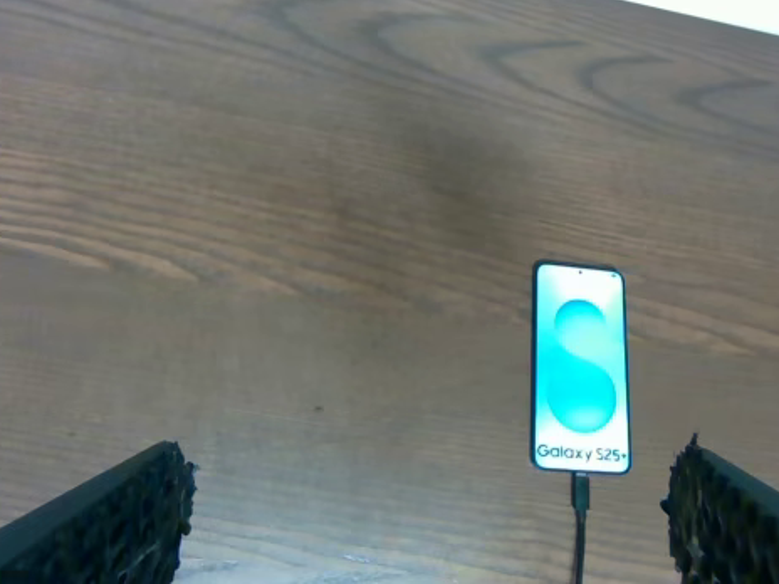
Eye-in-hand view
Operator: How long is the phone at its longest point? I need it in millimeters. No need to be exact.
Robot: 156
Operator: Before I do anything, I need to know how wide the phone is. I need it in millimeters. No need to be exact.
Robot: 76
